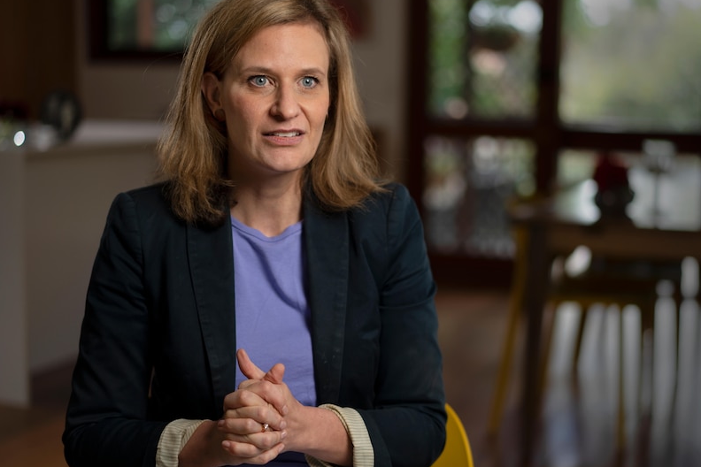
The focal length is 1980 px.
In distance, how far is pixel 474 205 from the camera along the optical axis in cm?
1192

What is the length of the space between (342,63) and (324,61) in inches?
4.9

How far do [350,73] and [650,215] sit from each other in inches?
126

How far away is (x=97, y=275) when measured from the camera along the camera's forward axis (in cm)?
279

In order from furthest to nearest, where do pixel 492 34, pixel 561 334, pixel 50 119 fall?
pixel 492 34, pixel 561 334, pixel 50 119

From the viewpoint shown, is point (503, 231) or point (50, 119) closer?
point (50, 119)

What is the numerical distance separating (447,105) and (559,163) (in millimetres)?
831

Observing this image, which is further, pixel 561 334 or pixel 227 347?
pixel 561 334

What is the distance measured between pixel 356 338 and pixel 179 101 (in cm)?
44

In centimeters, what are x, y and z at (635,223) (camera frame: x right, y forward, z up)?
(83, 576, 3)

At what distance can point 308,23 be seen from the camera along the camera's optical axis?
280cm

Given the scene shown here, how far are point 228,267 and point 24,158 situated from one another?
172 inches

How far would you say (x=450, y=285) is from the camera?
38.2ft

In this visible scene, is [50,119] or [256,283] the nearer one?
[256,283]

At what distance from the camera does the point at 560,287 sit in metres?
6.69

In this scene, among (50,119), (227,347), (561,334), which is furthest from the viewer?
(561,334)

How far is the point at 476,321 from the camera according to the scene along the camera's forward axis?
9.96 meters

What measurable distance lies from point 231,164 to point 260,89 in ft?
0.84

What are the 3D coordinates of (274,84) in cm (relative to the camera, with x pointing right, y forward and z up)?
(-11, 277, 21)

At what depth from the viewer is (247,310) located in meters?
2.85

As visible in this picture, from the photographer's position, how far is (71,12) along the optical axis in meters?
13.4

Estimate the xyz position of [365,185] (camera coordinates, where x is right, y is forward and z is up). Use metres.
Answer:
(0.02, 3.05, 0.07)

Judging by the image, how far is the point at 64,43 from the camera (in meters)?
13.4
